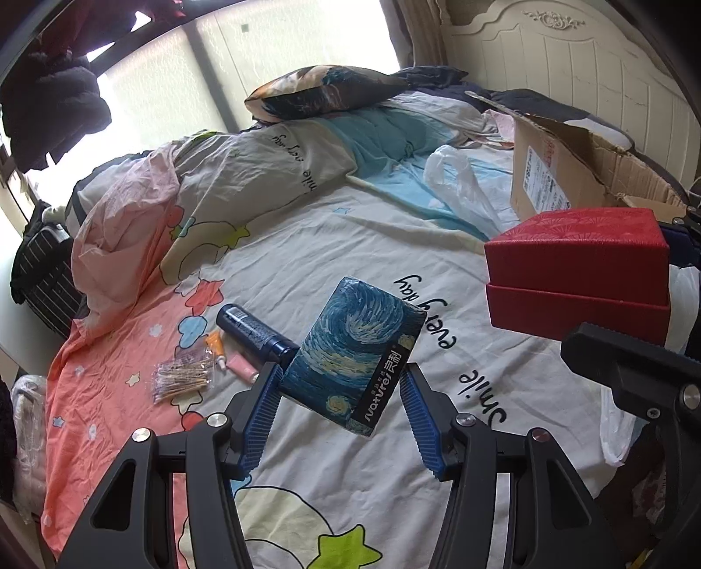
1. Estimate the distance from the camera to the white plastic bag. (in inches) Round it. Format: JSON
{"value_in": 13}
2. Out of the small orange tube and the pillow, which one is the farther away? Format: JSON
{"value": "pillow"}
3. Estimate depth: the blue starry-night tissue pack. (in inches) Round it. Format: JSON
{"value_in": 4}
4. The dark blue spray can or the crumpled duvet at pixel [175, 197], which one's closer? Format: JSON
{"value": "dark blue spray can"}
